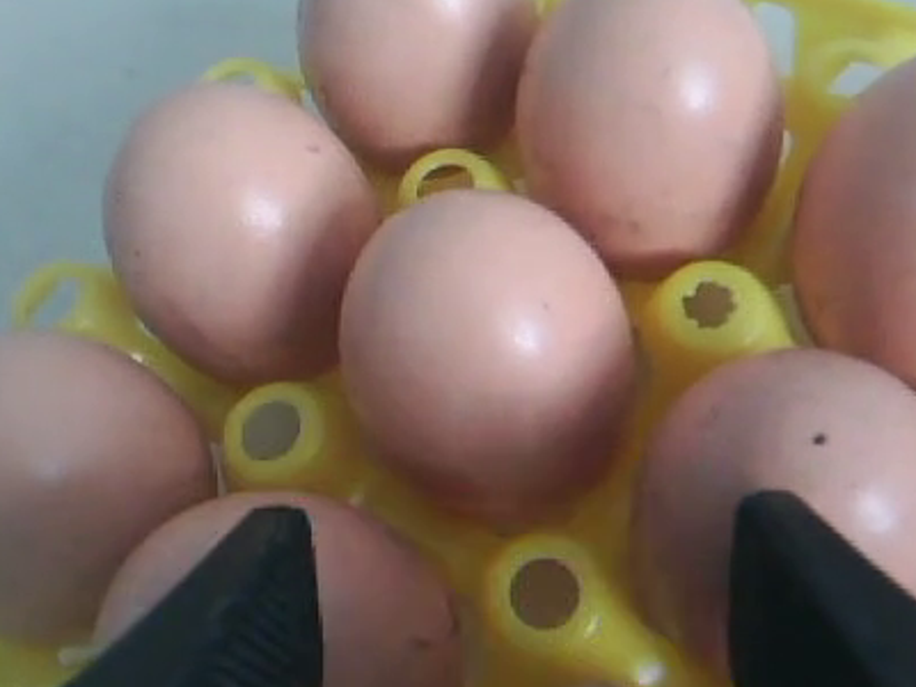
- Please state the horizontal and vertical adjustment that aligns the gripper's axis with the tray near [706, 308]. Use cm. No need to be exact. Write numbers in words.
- Three centimetres to the right and one centimetre up
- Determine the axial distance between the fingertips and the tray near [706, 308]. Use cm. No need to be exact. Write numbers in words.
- Five centimetres
